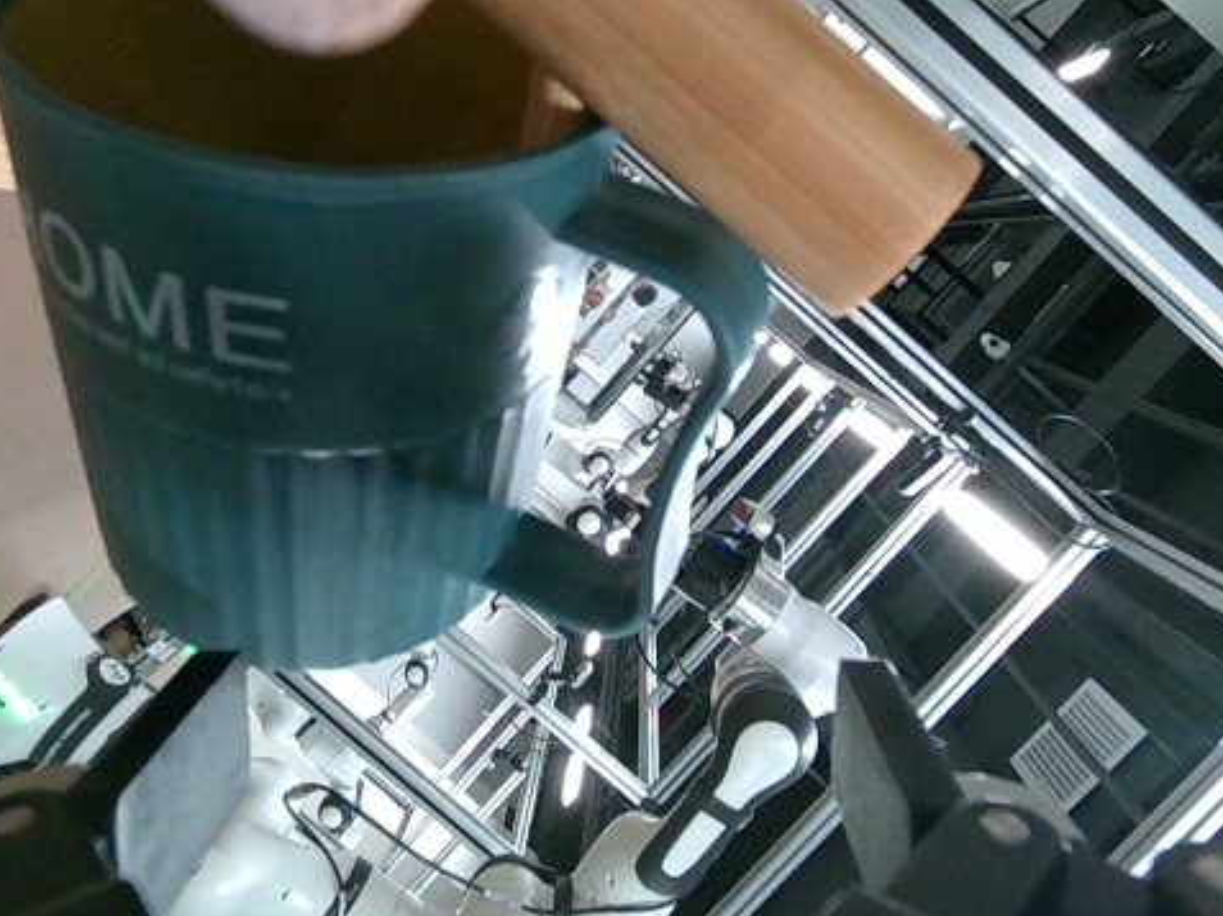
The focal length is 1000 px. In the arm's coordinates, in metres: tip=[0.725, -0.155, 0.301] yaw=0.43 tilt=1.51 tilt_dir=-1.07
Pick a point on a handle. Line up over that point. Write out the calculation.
Handle: pixel (585, 588)
Going straight down, the gripper lands at: (440, 625)
Error right in the picture ≈ 0.020 m
Error up in the picture ≈ 0.003 m
Picture right, in the arm's axes = (cos(yaw), sin(yaw)) = (cos(0.43), sin(0.43)) = (0.909, 0.417)
Picture up, in the arm's axes = (-sin(yaw), cos(yaw)) = (-0.417, 0.909)
Move = error right × picture right + error up × picture up = 0.020 × (0.909, 0.417) + 0.003 × (-0.417, 0.909) = (0.017, 0.011) m
Target = tip + move = (0.725, -0.155) + (0.017, 0.011) = (0.742, -0.144) m
Distance to move = √(0.017² + 0.011²) = 0.02025 m
Lined up to begin with (within 0.02 m)? 0.02025 ≥ 0.02, so no
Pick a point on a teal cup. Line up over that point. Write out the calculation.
Teal cup: pixel (311, 262)
Going straight down, the gripper lands at: (440, 625)
Error right in the picture ≈ 0.039 m, after correcting for the viewing angle (in raw pixels, the point is left of the landing spot)
Error up in the picture ≈ 0.055 m
Picture right, in the arm's axes = (cos(yaw), sin(yaw)) = (cos(0.43), sin(0.43)) = (0.909, 0.417)
Picture up, in the arm's axes = (-sin(yaw), cos(yaw)) = (-0.417, 0.909)
Move = error right × picture right + error up × picture up = 0.039 × (0.909, 0.417) + 0.055 × (-0.417, 0.909) = (0.013, 0.066) m
Target = tip + move = (0.725, -0.155) + (0.013, 0.066) = (0.738, -0.089) m
Distance to move = √(0.013² + 0.066²) = 0.067 m
Lined up to begin with (within 0.02 m)? 0.067 ≥ 0.02, so no
